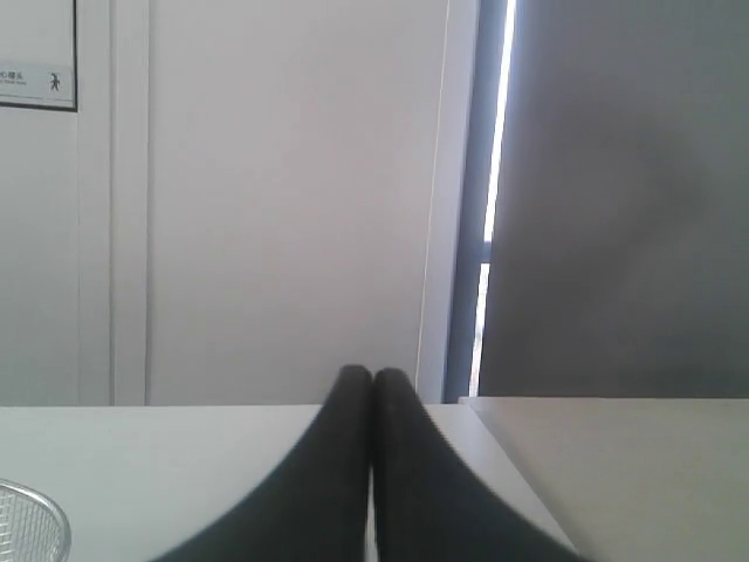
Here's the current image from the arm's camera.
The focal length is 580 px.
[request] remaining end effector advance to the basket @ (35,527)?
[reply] Around 22.8 centimeters.
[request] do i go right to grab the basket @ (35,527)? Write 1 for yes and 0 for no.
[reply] 0
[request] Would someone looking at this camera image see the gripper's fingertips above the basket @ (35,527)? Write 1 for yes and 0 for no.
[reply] 1.
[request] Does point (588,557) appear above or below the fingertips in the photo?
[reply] Below.
